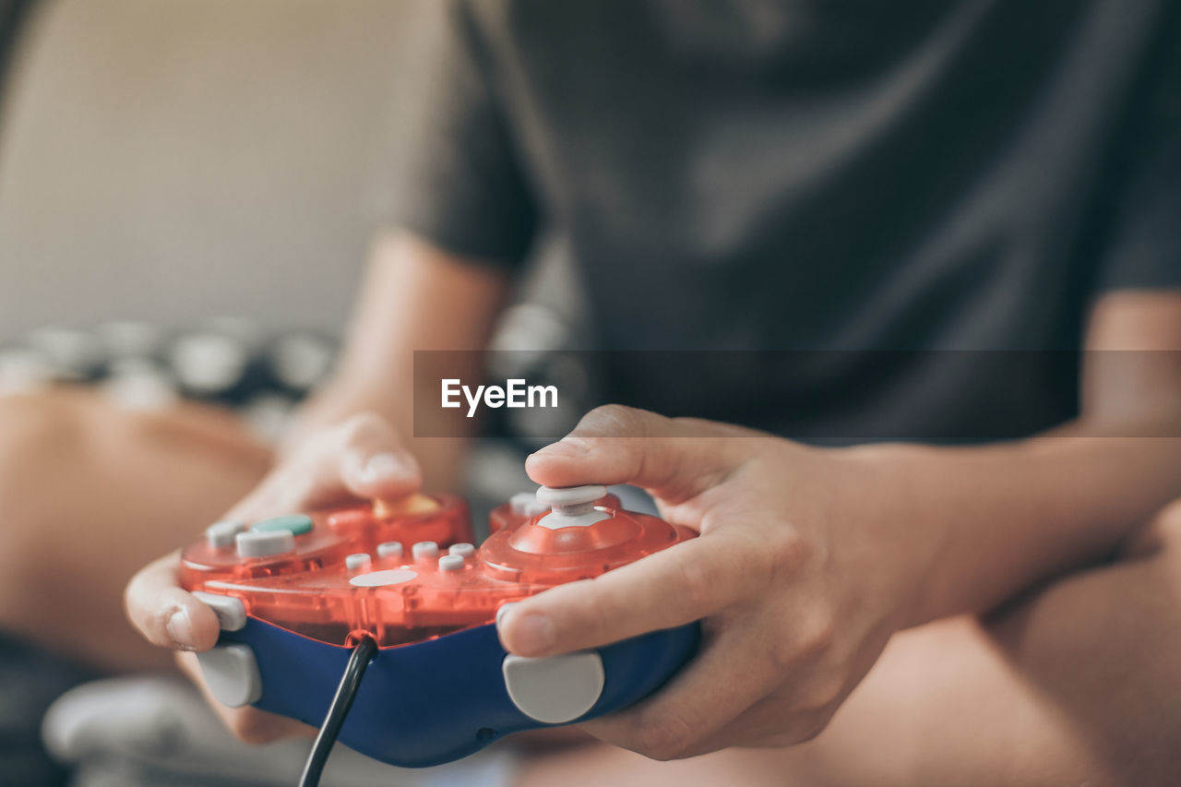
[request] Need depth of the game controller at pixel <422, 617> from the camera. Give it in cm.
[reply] about 32.3 cm
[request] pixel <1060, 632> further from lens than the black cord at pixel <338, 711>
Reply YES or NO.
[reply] YES
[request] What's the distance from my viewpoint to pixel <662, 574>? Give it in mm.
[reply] about 309 mm
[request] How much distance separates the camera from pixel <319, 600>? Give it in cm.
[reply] about 33.2 cm
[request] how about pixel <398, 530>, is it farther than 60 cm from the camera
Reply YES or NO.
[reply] NO
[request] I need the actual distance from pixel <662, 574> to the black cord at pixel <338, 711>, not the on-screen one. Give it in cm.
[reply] about 9.3 cm
